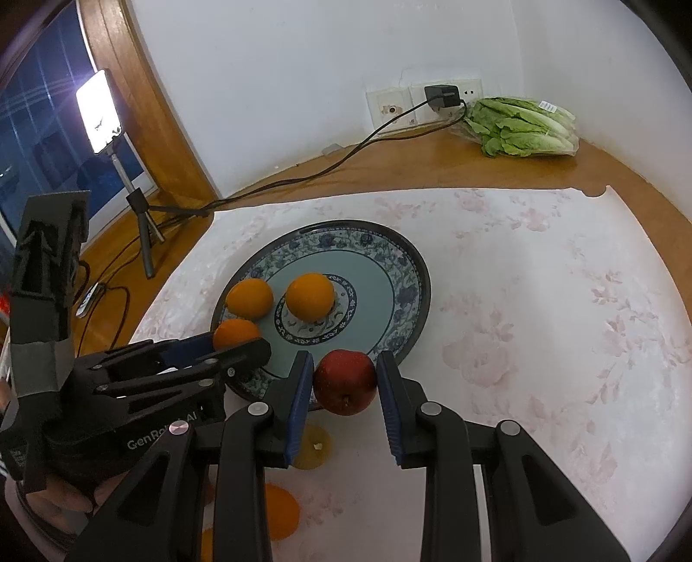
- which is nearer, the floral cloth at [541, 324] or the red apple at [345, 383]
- The red apple.
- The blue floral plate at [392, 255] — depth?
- 212 mm.
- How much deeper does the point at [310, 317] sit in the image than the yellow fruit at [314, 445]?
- 62 mm.
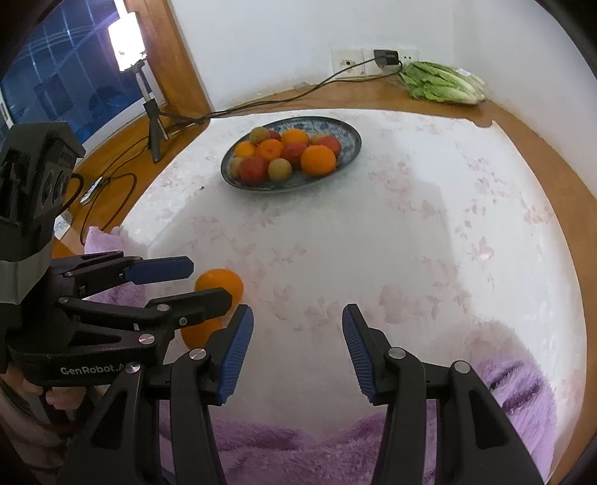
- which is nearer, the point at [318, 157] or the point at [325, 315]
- The point at [325, 315].
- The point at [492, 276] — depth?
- 140 mm.
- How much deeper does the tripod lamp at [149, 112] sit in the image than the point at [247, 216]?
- 140 mm.
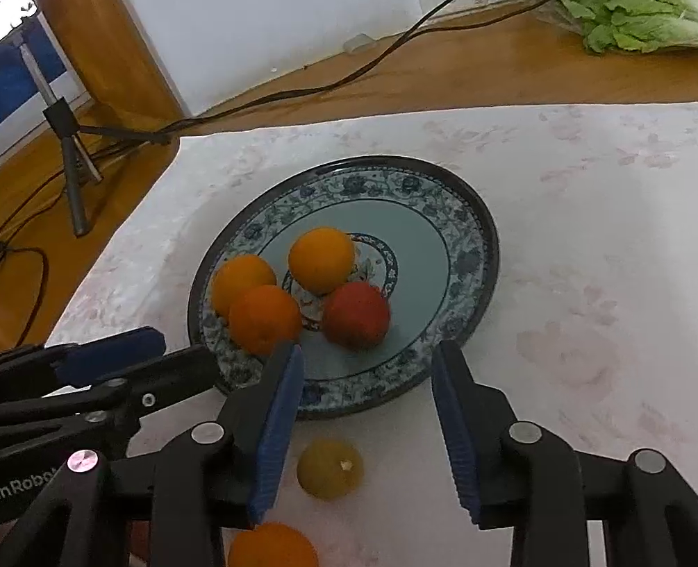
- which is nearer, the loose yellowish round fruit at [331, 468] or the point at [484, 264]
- The loose yellowish round fruit at [331, 468].
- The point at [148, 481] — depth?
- 71 mm.
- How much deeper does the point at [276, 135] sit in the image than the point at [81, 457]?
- 313 mm.
